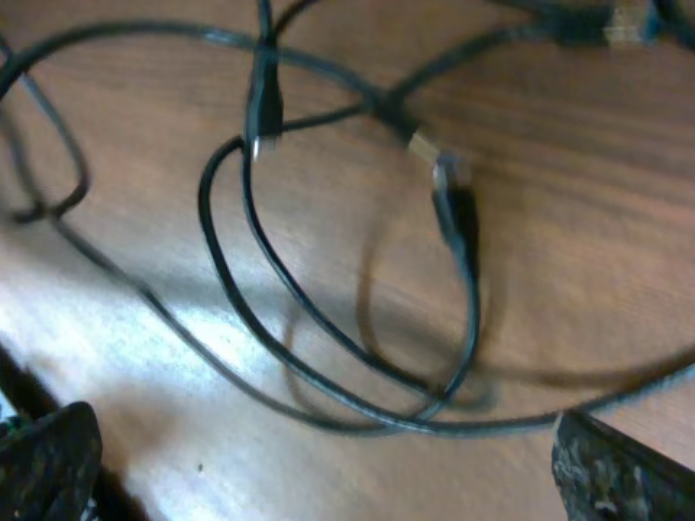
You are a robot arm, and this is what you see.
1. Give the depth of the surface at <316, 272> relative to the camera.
27.4 cm
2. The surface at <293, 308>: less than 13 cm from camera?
no
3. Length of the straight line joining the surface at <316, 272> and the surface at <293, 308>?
2.8 cm
